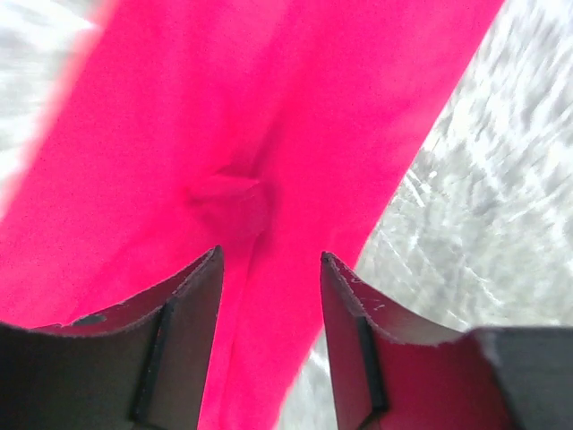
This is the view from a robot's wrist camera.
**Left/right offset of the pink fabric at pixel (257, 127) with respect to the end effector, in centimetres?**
Left by 1.2 centimetres.

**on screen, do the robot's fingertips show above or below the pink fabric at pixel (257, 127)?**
Below.

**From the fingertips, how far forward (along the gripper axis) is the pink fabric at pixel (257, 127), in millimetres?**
93 millimetres.

